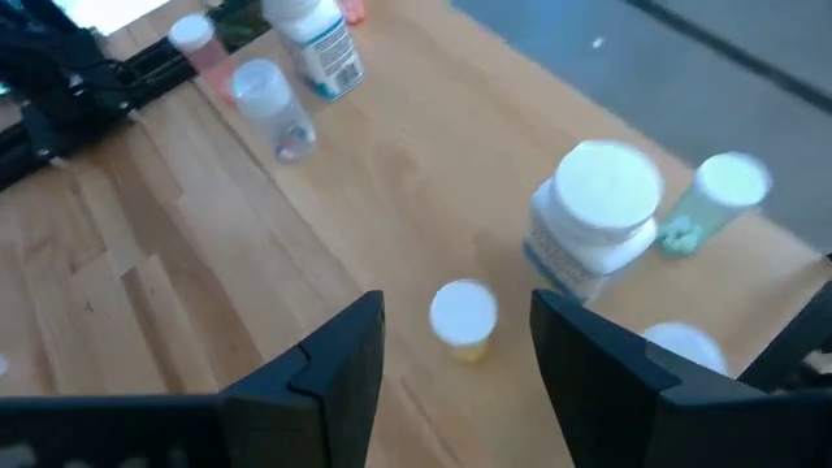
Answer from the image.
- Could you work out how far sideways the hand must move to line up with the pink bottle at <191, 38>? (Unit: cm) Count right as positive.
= -16.1
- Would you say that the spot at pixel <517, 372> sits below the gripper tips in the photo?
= yes
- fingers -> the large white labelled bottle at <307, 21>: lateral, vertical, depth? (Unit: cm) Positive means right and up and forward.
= -8.2, 8.8, 18.9
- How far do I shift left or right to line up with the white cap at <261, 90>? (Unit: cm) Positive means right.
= -10.8
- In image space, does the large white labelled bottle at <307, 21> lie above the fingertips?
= yes
